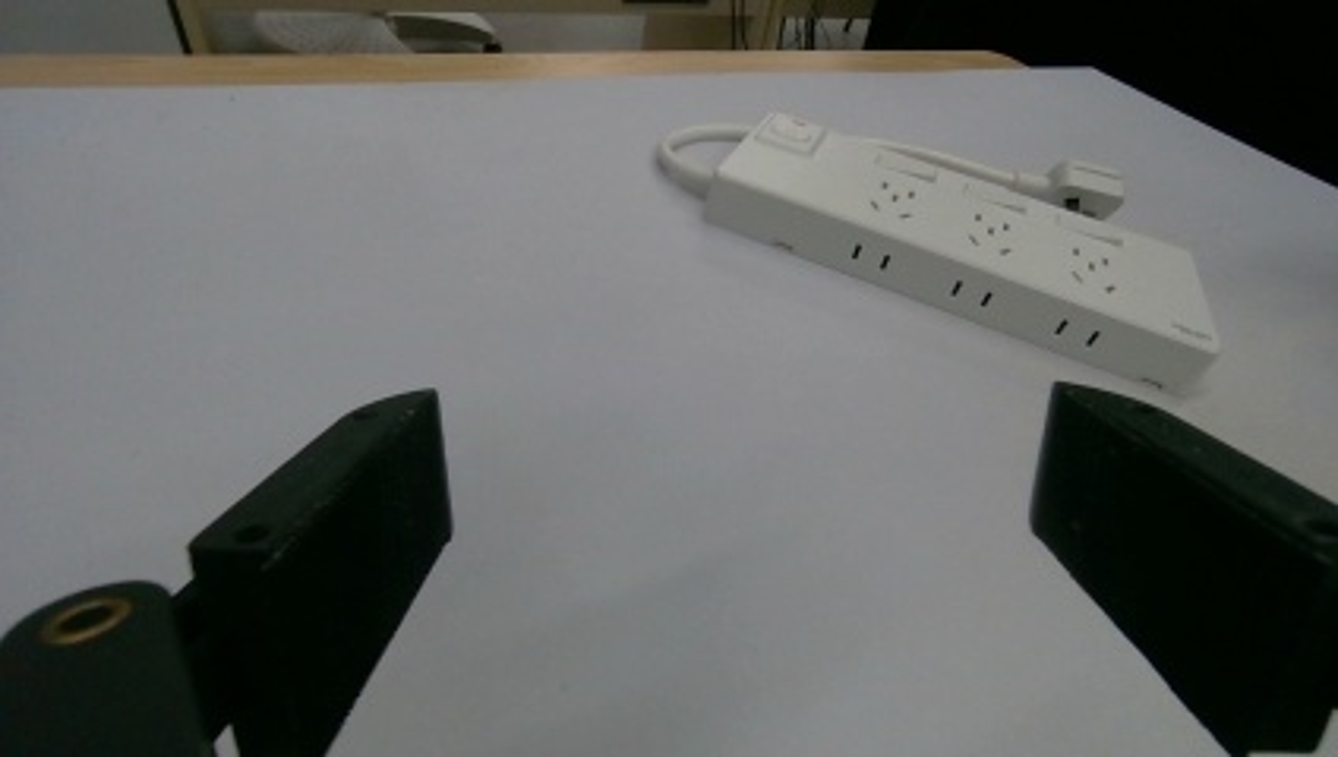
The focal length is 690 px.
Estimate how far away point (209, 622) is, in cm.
6.1
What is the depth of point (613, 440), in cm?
20.8
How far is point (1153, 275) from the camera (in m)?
0.292
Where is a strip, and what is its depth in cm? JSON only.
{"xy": [960, 250], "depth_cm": 27.9}
